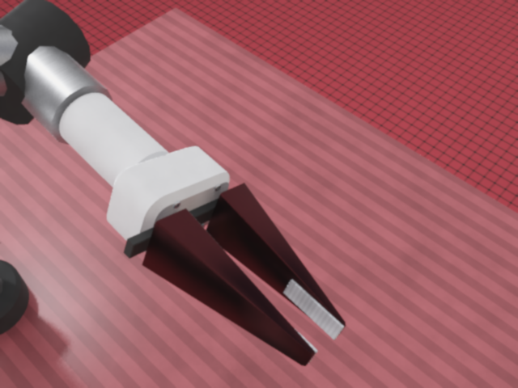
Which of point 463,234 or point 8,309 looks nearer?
point 8,309

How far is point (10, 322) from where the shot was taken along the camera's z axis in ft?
1.91

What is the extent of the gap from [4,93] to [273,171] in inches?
15.73

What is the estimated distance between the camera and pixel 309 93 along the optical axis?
2.683 feet

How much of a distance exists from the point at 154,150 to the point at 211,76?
520 millimetres

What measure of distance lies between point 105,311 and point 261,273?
0.33m

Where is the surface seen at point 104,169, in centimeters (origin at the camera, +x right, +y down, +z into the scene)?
(-9.6, -1.5, 34.5)

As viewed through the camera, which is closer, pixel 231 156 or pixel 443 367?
pixel 443 367

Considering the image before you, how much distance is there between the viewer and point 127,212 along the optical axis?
316 millimetres

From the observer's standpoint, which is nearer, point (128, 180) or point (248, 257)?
point (128, 180)

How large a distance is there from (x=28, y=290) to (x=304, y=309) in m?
0.41

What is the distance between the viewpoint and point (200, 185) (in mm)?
329

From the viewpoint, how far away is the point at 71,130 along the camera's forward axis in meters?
0.35

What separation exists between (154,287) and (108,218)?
1.006ft

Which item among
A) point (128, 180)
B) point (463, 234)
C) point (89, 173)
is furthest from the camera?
point (89, 173)

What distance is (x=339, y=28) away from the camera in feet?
7.89

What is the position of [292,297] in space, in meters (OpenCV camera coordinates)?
(0.019, 0.060, 0.320)

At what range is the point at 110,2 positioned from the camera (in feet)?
8.22

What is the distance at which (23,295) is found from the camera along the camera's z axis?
59.1cm

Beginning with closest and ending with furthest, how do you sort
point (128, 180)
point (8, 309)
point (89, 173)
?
point (128, 180) → point (8, 309) → point (89, 173)

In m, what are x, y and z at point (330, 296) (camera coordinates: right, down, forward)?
(0.080, 0.114, 0.618)

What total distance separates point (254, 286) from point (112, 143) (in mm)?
128

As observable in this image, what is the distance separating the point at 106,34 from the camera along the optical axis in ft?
7.76
